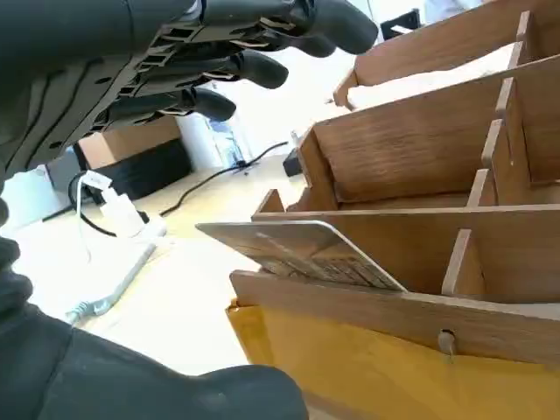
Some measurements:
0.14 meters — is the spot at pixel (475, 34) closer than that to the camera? No.
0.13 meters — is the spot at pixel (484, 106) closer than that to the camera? No.
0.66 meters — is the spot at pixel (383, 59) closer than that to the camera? Yes.
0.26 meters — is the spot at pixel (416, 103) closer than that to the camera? Yes.
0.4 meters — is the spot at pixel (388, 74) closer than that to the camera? Yes.
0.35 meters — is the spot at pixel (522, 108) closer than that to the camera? Yes.
